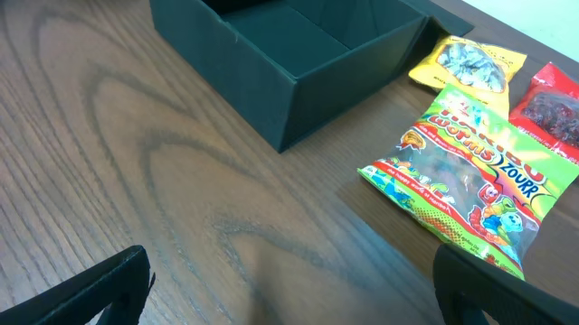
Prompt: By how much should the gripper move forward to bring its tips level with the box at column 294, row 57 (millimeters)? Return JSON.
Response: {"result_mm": 277}

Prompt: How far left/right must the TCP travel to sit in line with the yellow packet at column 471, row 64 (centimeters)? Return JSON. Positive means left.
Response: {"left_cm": -21.1}

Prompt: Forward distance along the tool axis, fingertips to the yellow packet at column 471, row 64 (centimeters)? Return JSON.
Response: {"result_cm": 28.0}

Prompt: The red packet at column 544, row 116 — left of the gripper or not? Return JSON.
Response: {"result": false}

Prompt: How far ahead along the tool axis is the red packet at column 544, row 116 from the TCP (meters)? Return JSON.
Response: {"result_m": 0.225}

